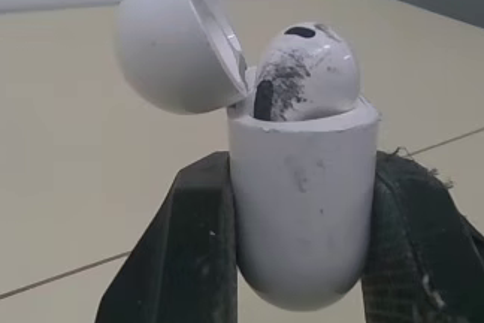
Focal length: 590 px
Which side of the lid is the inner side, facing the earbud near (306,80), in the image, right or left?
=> Right
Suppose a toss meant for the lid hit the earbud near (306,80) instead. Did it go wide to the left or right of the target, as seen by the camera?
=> Right
